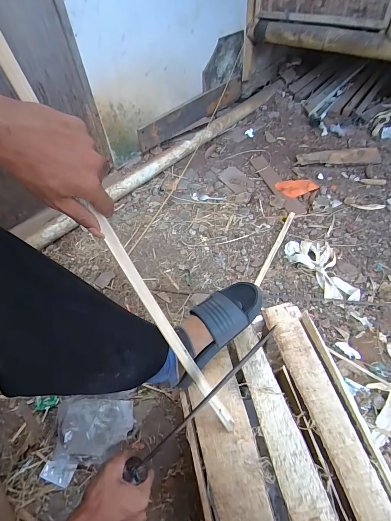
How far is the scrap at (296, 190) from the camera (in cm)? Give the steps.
Edges: (278, 190), (318, 185)
Actual span ≈ 21.4 cm
Span in pixels = √((318 − 278)² + (190 − 185)²) = 40 px
Focal length ≈ 300 px
Distance from the camera = focal length × actual span ÷ span in pixels = 300 × 21.4 ÷ 40 = 160.5 cm
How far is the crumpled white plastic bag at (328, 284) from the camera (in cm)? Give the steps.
Edges: (295, 240), (353, 301)
Actual span ≈ 35.0 cm
Span in pixels = √((353 − 295)² + (301 − 240)²) = 84 px
Distance from the camera = focal length × actual span ÷ span in pixels = 300 × 35.0 ÷ 84 = 125.0 cm
